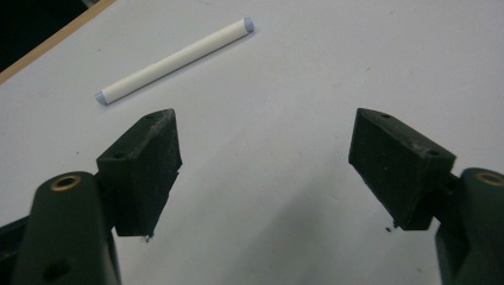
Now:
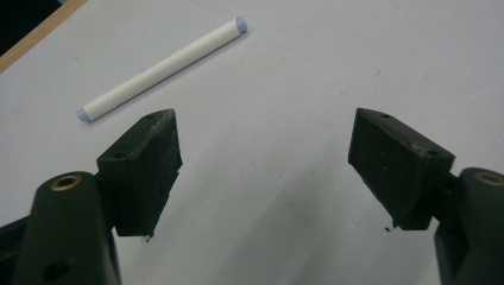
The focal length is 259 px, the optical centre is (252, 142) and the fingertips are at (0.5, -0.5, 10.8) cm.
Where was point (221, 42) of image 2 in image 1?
[229, 39]
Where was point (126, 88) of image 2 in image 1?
[141, 75]
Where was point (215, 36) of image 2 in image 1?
[224, 33]
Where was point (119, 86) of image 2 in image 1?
[136, 73]
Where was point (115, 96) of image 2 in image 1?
[132, 82]
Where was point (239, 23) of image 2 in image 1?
[247, 22]
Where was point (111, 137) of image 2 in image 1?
[124, 118]
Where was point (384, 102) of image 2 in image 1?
[372, 95]
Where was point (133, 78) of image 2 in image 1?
[148, 67]
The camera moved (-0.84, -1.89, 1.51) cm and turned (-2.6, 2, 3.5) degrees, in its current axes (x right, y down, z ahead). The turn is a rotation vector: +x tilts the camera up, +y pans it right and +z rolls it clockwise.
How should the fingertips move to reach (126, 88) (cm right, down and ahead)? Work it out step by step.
Same point in image 1: (141, 75)
Lens distortion: small
With the camera's turn undone = (141, 75) rotated by (2.6, -2, -3.5) degrees = (124, 69)
Parallax in y = 69 − 88 = -19 px
Pixels from centre = 69 − 142 = -73 px
Depth = (focal length × move down − pixels from centre × move ahead) / parallax = (259 × (-1.89) − (-73) × 1.51) / (-19) = (-489.51 − (-110.23)) / (-19) = -379.28 / (-19) = 20.0 cm
Right of the camera = (x − centre x) × depth / focal length = (126 − 252) × 20.0 / 259 = -9.7 cm
Down from the camera = (y − centre y) × depth / focal length = (88 − 142) × 20.0 / 259 = -4.2 cm
Offset = (right, down, depth) − fingertips = (-9.7, -4.2, 20.0) − (0.5, -0.5, 10.8) = (-10.2, -3.7, 9.2) cm
Between the fingers? no
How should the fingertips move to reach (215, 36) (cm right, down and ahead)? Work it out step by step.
Same point in image 1: (224, 33)
Lens distortion: small
With the camera's turn undone = (224, 33) rotated by (2.6, -2, -3.5) degrees = (207, 21)
Parallax in y = 21 − 36 = -15 px
Pixels from centre = 21 − 142 = -121 px
Depth = (focal length × move down − pixels from centre × move ahead) / parallax = (259 × (-1.89) − (-121) × 1.51) / (-15) = (-489.51 − (-182.71)) / (-15) = -306.8 / (-15) = 20.5 cm
Right of the camera = (x − centre x) × depth / focal length = (215 − 252) × 20.5 / 259 = -2.9 cm
Down from the camera = (y − centre y) × depth / focal length = (36 − 142) × 20.5 / 259 = -8.4 cm
Offset = (right, down, depth) − fingertips = (-2.9, -8.4, 20.5) − (0.5, -0.5, 10.8) = (-3.4, -7.9, 9.7) cm
Between the fingers? no
